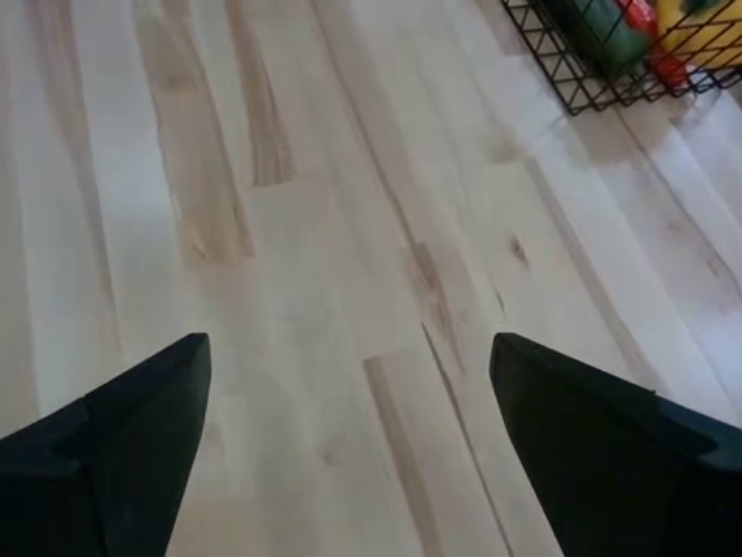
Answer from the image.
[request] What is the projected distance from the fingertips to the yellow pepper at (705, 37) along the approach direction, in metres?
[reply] 0.312 metres from the fingertips.
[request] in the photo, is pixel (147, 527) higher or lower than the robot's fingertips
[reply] In the photo, pixel (147, 527) appears lower than the robot's fingertips.
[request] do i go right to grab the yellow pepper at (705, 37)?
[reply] Yes
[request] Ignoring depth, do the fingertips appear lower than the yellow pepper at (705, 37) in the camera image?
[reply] Yes.
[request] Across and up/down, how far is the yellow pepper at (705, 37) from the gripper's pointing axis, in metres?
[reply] It's 0.279 metres right and 0.090 metres up.
